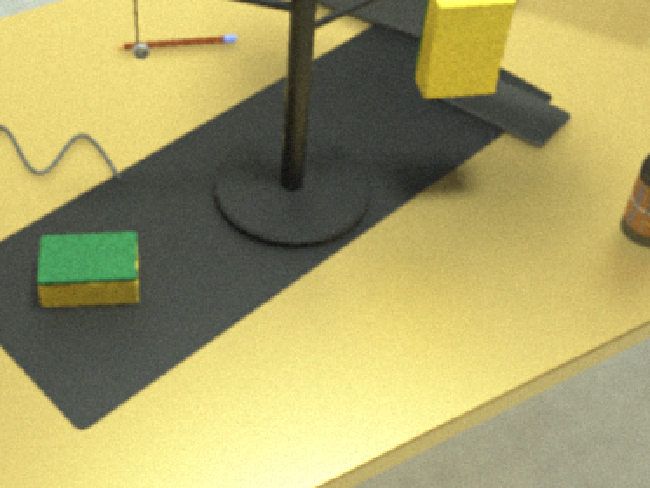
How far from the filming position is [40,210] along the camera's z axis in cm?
103.8

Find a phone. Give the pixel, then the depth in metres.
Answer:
(513, 114), 1.177 metres

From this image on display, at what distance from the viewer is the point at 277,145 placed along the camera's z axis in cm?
110.8

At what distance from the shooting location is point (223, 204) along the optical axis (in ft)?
3.42

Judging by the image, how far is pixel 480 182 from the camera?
1112 millimetres

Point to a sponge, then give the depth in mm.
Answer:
(88, 269), 940 mm

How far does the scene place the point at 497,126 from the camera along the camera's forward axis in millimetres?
1165

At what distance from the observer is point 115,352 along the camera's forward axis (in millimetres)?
925

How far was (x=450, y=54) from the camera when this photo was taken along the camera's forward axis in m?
0.94

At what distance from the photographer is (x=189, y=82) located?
3.916 feet
